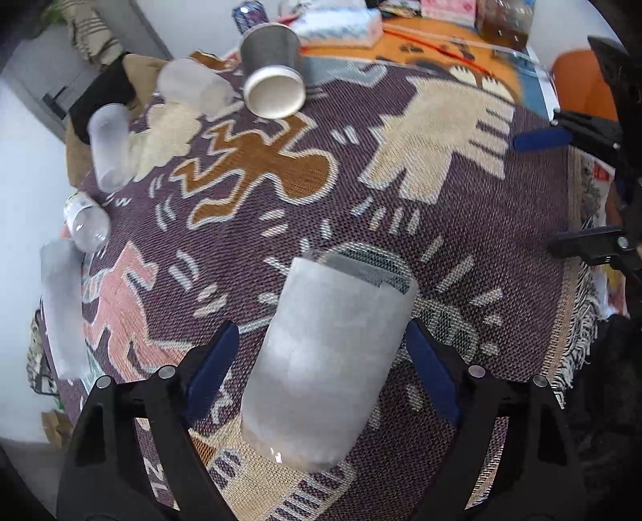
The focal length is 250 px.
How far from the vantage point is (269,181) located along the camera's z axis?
0.21 metres

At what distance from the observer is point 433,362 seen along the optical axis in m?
0.08

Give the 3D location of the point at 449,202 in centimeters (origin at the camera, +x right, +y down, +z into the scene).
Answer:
(9.8, -4.2, 16.7)

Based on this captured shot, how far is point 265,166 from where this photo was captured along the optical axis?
0.21 meters

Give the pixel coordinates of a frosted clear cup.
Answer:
(325, 357)

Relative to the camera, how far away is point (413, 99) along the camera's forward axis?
210 mm

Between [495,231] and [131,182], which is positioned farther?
[131,182]

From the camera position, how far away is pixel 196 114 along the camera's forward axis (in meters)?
0.29

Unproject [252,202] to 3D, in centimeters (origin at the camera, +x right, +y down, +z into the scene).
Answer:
(-5.8, -4.7, 20.1)

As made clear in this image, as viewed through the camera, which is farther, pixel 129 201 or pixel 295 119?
pixel 129 201

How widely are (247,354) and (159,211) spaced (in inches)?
7.52

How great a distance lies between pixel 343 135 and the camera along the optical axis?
20.9cm

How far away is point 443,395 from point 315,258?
123 mm

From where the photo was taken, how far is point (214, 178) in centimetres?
22.5

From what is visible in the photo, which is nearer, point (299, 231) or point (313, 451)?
point (313, 451)

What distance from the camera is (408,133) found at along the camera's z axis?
194mm

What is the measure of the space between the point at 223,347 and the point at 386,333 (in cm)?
6.9

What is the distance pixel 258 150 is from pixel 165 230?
0.13 metres
